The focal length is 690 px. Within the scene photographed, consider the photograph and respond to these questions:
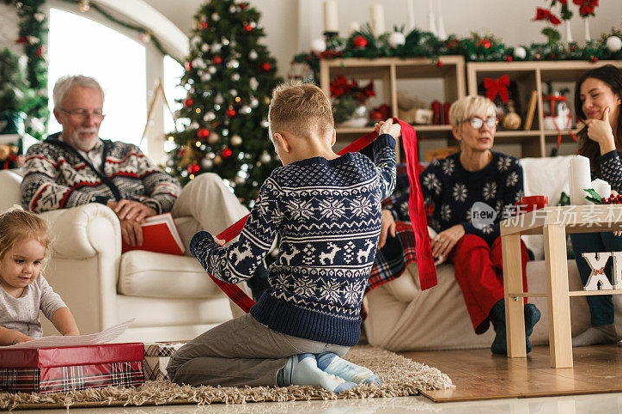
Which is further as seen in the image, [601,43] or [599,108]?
[601,43]

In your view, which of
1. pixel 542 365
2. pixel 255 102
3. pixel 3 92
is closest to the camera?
pixel 542 365

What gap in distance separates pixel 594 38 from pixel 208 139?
289cm

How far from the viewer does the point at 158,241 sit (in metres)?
2.71

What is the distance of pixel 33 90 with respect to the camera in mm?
5942

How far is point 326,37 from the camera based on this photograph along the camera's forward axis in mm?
4630

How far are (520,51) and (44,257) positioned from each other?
11.5ft

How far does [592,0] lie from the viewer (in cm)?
466

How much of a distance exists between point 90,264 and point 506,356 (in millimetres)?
1483

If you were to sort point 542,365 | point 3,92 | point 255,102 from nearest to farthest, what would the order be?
point 542,365 → point 255,102 → point 3,92

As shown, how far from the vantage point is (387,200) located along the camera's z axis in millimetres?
3025

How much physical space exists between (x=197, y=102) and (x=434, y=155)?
163cm

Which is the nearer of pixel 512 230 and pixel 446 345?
pixel 512 230

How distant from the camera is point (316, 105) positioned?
1.77 metres

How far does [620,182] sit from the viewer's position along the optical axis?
2444mm

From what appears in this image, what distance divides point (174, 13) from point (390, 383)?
4.40 metres

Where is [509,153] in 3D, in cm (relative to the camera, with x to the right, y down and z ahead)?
(143, -38, 496)

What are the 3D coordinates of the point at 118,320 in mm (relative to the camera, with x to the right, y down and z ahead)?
(-687, 408, 2485)

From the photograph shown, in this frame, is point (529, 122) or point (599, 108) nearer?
point (599, 108)

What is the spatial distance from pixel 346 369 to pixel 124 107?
5.34 m

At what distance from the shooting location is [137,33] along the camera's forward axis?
21.1ft

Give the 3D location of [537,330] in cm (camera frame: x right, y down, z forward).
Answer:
(90, 49, 275)

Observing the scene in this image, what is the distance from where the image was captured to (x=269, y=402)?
1550 mm
